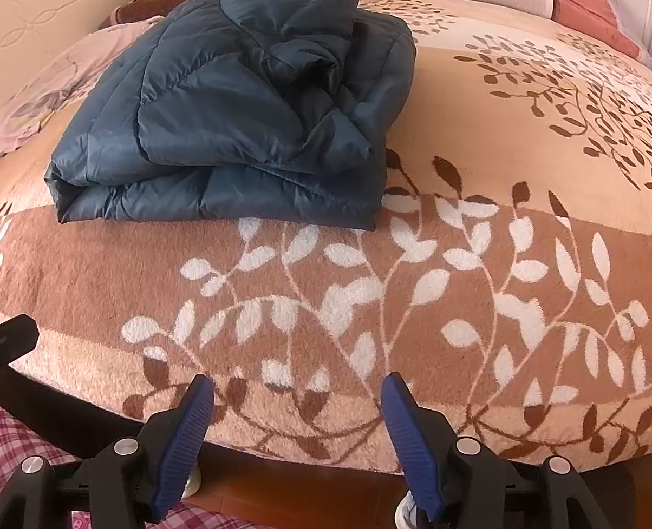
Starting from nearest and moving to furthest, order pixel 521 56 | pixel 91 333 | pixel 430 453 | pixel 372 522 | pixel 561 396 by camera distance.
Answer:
pixel 430 453 < pixel 561 396 < pixel 91 333 < pixel 521 56 < pixel 372 522

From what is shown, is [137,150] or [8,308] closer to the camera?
[137,150]

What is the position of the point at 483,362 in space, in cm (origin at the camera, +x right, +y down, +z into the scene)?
(8.8, 5.1, 16.4)

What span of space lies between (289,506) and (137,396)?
51.2 cm

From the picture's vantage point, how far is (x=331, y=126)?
16.9 centimetres

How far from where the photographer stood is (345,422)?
0.516ft

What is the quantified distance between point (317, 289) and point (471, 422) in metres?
0.116

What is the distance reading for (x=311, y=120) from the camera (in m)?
0.174

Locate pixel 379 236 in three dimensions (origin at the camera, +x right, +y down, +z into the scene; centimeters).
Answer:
(3.4, -1.8, 21.2)

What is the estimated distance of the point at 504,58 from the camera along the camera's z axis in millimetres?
377

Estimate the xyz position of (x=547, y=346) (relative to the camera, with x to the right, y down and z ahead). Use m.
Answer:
(0.133, 0.044, 0.163)

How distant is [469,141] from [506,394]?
204mm

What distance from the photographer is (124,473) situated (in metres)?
0.056

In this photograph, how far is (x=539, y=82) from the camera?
0.335 meters

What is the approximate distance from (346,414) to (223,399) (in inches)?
2.70

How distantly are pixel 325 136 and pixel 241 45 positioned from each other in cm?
9.1

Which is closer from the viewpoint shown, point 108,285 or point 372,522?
point 108,285

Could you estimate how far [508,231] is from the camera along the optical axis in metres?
0.204

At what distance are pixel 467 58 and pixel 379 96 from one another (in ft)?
1.017

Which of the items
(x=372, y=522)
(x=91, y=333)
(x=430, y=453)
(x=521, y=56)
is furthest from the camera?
(x=372, y=522)

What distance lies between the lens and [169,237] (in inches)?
9.14

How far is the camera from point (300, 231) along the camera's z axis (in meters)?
0.219

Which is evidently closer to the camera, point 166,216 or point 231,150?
point 231,150
